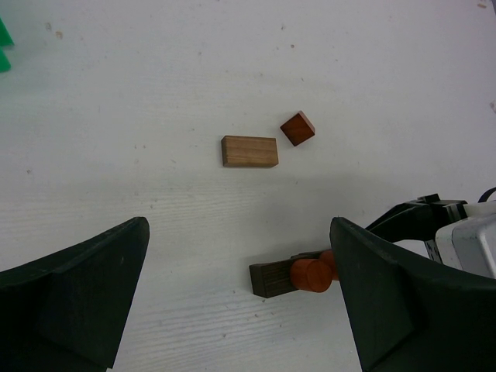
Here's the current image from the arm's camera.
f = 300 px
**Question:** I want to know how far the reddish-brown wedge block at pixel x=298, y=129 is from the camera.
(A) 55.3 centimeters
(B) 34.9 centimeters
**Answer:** (B)

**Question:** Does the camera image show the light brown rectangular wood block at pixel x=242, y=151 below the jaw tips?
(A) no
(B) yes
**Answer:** (A)

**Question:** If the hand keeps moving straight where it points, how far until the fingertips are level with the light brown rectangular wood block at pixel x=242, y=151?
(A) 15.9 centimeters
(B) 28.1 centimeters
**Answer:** (A)

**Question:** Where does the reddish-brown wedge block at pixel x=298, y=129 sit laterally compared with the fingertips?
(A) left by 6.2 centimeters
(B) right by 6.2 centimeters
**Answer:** (B)

